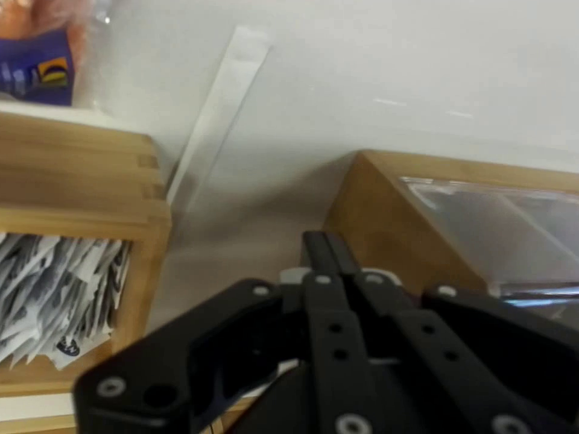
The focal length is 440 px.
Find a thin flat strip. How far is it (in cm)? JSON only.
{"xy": [218, 118], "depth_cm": 19.3}
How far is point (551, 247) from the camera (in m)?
0.196
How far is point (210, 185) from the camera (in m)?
0.213
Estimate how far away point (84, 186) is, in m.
0.150
